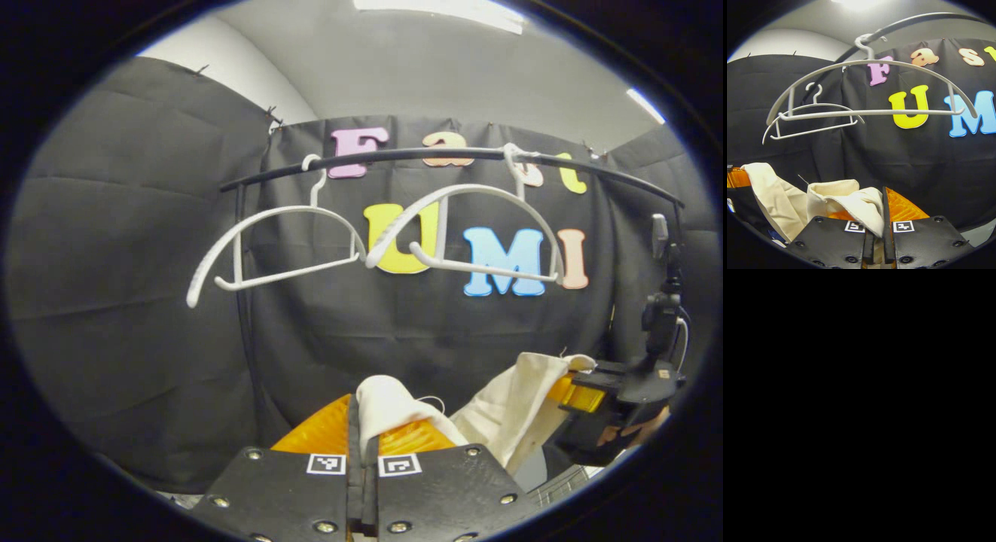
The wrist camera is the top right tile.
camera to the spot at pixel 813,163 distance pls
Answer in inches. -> Its depth is about 40.2 inches.
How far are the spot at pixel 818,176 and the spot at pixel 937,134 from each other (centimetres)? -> Around 105.4 centimetres.
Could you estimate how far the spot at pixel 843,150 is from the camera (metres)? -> I'd estimate 1.106 metres.
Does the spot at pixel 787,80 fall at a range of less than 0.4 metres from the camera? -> No
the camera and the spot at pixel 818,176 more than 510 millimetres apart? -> Yes
